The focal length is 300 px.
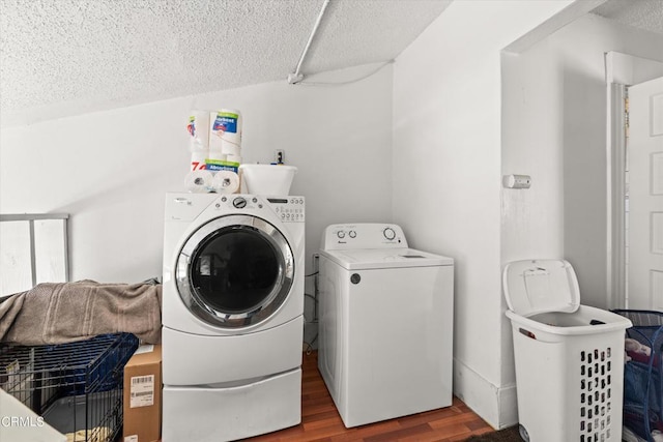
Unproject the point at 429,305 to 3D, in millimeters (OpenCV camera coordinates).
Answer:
(502, 435, 1556)

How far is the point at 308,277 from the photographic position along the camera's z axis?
7.59ft

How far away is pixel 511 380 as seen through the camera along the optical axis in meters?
1.47

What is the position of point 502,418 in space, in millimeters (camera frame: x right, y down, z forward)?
(815, 941, 1443)

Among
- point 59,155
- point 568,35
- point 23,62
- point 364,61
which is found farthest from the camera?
point 364,61

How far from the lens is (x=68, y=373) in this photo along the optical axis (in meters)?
1.49

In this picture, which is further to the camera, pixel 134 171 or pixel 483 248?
pixel 134 171

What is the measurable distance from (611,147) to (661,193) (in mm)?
353

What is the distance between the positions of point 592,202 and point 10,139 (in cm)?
348

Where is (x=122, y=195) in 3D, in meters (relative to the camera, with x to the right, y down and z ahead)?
(-1.39, -0.17, 2.03)

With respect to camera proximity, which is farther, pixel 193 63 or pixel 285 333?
pixel 193 63

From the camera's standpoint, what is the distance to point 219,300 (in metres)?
1.36

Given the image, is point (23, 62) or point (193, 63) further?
point (193, 63)

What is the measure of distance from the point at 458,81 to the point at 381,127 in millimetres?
816

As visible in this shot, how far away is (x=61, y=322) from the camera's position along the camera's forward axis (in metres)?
1.41

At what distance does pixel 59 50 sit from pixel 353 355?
1.92 meters

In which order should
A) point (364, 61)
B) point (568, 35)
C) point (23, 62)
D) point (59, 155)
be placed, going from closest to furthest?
point (23, 62) → point (568, 35) → point (59, 155) → point (364, 61)

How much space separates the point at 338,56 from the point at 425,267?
159cm

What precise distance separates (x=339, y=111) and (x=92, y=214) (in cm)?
187

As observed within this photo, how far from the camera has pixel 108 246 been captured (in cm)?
201

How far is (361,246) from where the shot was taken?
2.01m

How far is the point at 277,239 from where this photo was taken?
55.7 inches

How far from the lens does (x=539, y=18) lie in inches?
49.2
